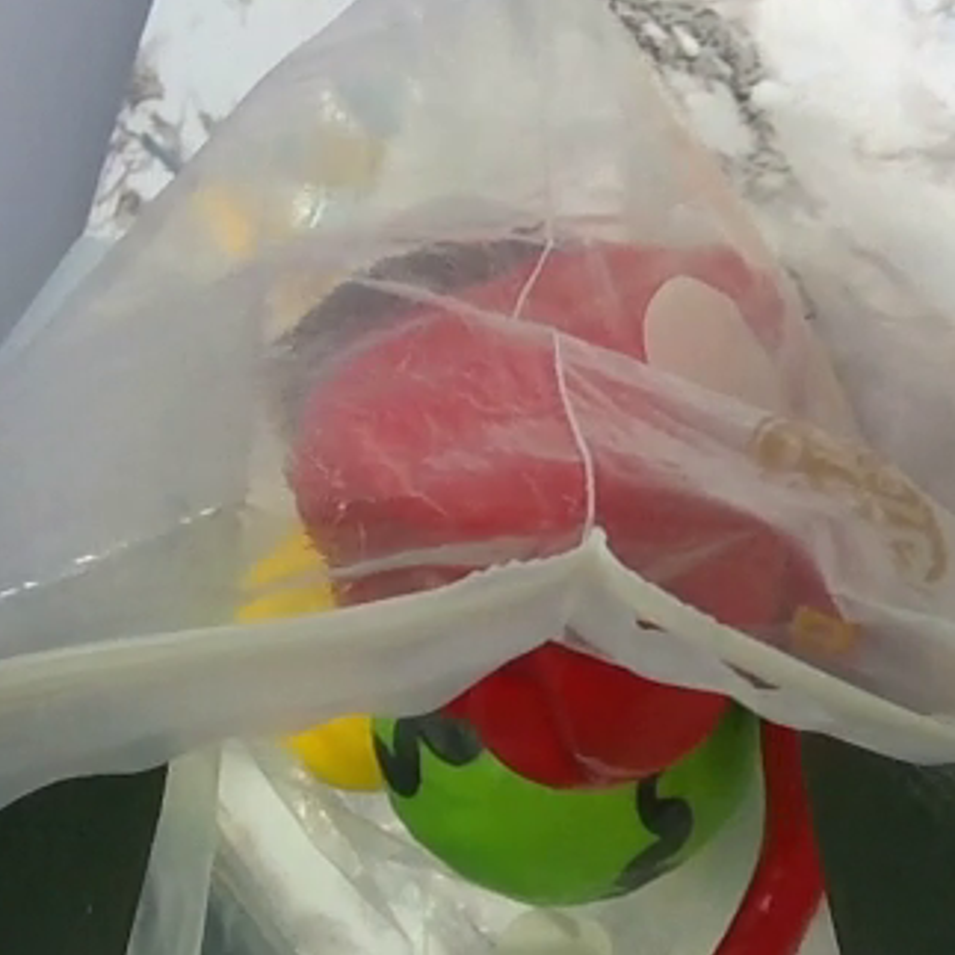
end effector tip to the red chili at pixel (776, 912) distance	8.0 cm
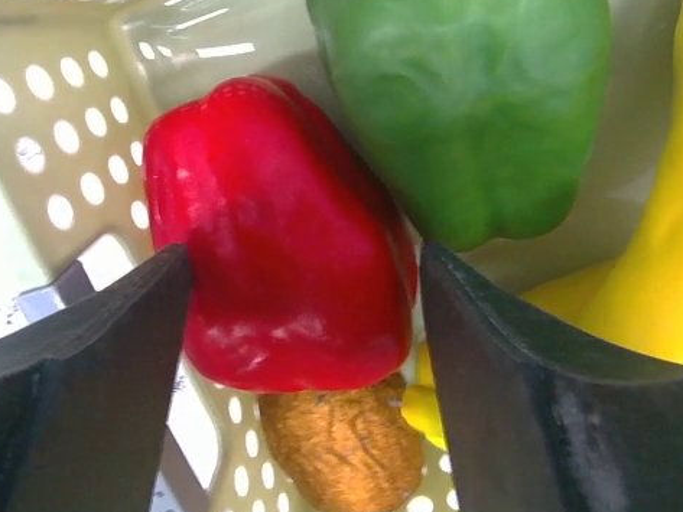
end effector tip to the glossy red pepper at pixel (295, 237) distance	1.7 cm
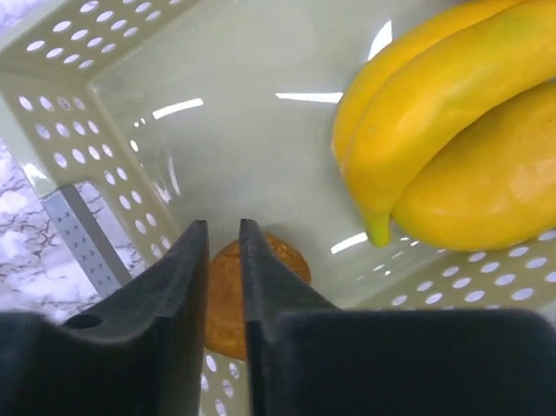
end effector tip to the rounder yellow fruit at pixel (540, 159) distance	14.6 cm
